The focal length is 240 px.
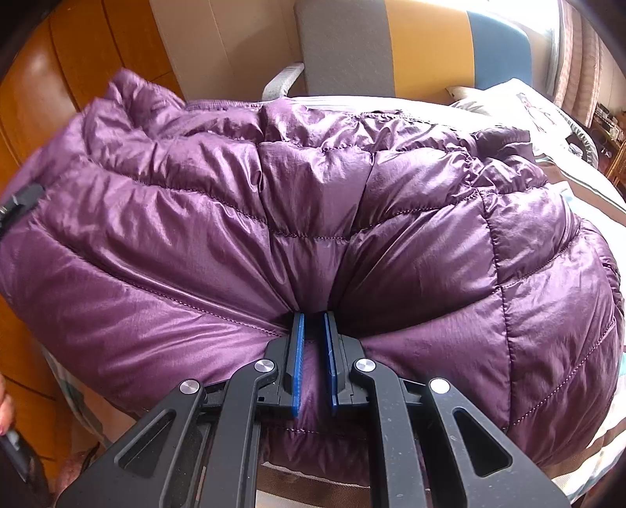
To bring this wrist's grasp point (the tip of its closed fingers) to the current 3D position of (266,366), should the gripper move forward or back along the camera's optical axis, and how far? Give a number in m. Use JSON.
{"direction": "back", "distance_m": 0.048}

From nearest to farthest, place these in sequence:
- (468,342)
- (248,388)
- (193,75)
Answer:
(248,388) < (468,342) < (193,75)

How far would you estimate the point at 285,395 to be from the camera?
7.2 cm

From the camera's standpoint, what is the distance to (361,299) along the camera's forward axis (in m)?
0.108

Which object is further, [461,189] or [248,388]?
[461,189]

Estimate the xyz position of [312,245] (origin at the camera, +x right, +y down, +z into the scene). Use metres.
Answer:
(0.000, -0.007, 0.108)

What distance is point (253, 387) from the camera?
0.227ft

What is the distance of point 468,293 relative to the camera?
10.0cm

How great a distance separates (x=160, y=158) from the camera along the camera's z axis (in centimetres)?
12.4

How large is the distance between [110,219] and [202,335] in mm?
89

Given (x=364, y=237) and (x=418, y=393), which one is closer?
(x=418, y=393)

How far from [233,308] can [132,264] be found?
63 millimetres

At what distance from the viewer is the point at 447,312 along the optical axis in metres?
0.104

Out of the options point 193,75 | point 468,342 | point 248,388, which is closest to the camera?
point 248,388

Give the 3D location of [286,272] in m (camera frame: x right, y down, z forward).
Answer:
(-0.012, 0.005, 0.109)

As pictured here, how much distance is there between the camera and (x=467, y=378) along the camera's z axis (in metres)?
0.085

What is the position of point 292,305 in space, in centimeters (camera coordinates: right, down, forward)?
(-1.0, 2.1, 11.2)

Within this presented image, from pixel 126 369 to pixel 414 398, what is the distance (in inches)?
5.14

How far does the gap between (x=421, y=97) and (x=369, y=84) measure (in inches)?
8.91

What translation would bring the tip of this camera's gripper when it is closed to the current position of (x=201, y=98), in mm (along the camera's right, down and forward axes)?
(-743, -1122, 1078)

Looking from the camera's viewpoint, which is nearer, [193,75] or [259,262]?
[259,262]

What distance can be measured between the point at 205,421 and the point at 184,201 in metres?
0.106

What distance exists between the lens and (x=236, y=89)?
1.149 m

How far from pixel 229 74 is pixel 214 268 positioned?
1.547 m

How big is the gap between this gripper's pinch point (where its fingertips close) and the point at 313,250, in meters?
0.047

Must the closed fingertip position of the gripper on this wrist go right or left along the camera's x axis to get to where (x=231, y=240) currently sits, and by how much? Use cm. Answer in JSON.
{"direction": "left", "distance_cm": 4.0}

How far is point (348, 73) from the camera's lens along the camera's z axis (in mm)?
754
